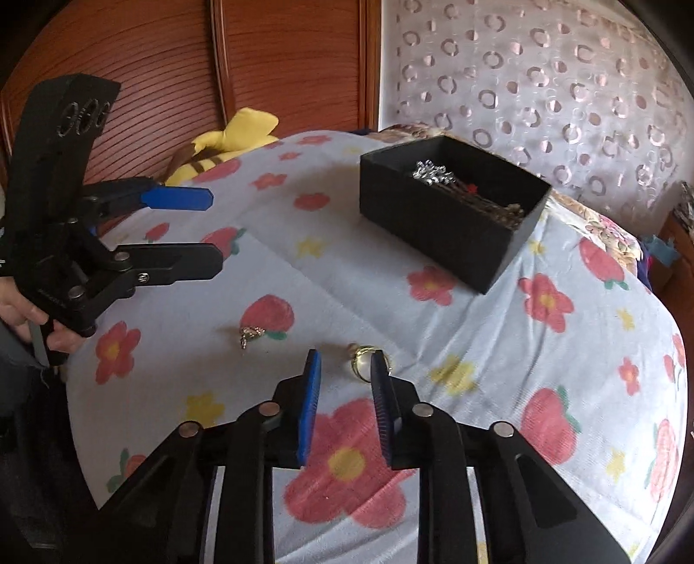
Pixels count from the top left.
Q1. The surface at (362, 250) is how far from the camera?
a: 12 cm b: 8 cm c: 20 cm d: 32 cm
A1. c

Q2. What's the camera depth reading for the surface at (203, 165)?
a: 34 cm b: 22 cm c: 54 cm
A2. c

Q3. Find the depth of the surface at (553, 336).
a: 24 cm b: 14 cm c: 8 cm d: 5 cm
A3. b

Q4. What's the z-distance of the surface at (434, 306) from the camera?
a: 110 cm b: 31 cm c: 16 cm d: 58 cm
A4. c

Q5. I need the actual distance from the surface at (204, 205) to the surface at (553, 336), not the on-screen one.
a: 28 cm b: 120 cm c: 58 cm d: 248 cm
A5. a

